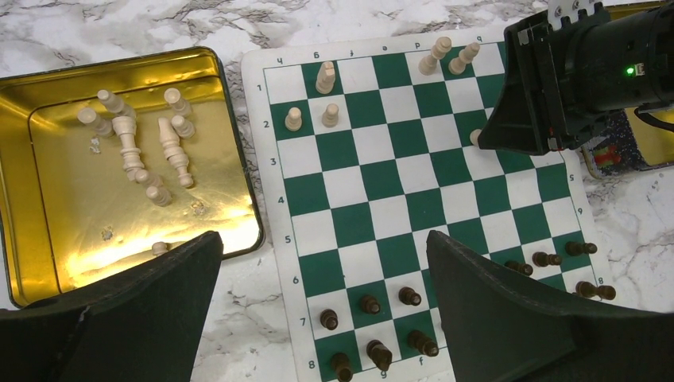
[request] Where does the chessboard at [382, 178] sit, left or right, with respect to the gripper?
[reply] Right
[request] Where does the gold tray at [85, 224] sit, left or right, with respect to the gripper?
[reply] Left
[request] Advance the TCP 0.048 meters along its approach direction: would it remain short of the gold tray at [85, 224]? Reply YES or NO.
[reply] YES
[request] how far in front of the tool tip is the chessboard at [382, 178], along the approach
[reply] Approx. 147 millimeters
